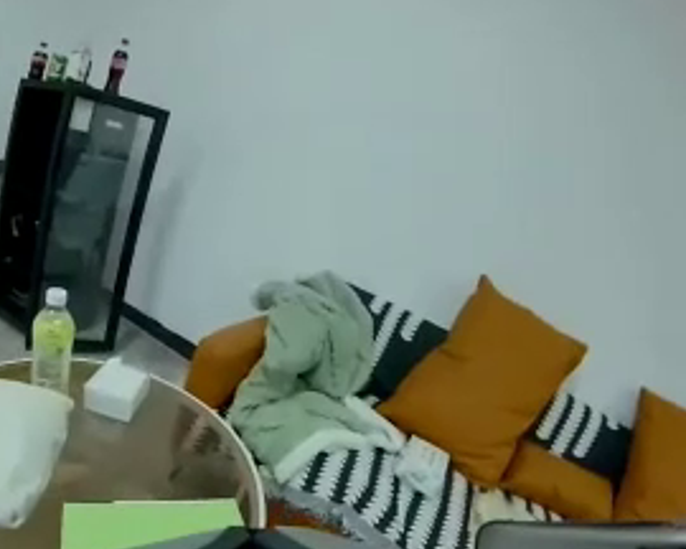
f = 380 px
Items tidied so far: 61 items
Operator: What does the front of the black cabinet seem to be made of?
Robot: It seems to be made of glass in a black frame.
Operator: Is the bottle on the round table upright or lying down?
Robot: Upright
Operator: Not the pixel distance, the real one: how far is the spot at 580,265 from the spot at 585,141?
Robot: 37.7 centimetres
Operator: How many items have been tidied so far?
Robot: 61 items
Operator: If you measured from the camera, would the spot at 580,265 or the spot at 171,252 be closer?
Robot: the spot at 580,265
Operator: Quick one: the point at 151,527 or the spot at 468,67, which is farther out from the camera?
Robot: the spot at 468,67
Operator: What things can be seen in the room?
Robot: Sofa, cushions, jacket, round table, bottles, black cabinet
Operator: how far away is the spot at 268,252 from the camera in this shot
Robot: 147.4 centimetres
